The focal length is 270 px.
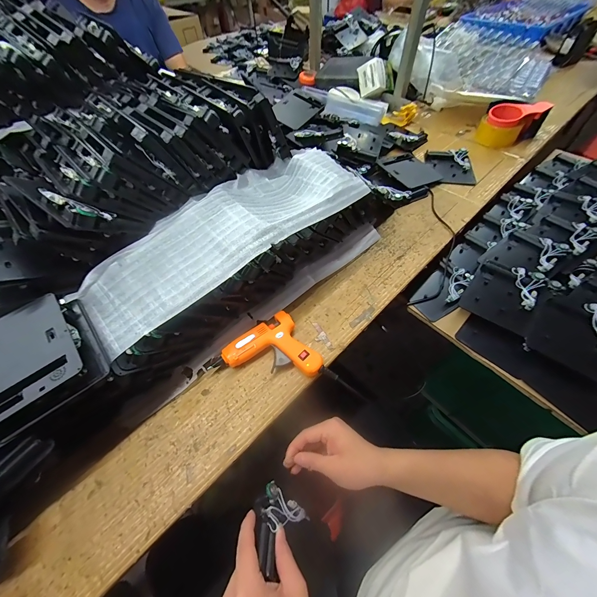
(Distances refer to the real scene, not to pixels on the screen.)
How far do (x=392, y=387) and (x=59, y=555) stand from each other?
1.073m

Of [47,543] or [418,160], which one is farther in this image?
[418,160]

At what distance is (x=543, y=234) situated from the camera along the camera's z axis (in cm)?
57.2

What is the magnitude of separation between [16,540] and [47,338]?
226 millimetres

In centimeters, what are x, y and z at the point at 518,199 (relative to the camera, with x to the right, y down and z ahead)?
(53.4, -24.1, 66.1)

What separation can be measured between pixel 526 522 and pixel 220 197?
49.7cm

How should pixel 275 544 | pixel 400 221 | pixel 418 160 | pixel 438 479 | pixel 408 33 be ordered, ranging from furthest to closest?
pixel 408 33 > pixel 418 160 > pixel 400 221 > pixel 438 479 > pixel 275 544

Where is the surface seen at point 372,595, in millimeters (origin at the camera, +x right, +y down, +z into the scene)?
(93, 372, 341)

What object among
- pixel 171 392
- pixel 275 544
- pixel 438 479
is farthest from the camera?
pixel 171 392

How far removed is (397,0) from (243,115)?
2.433 m

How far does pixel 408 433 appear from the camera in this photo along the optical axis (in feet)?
3.341

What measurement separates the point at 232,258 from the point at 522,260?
1.847ft

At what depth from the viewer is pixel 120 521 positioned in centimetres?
31.6

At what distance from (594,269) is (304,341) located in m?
0.579

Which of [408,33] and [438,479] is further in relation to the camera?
[408,33]

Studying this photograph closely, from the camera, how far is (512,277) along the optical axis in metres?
0.503

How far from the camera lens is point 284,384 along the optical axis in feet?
1.306

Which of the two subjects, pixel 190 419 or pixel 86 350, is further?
pixel 190 419

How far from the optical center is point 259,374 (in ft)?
1.341

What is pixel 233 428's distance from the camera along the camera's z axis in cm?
36.9

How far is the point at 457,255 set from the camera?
0.599m

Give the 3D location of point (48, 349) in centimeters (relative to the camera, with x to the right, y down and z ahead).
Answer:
(-27.7, 5.7, 30.2)

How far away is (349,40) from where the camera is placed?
1.209 meters
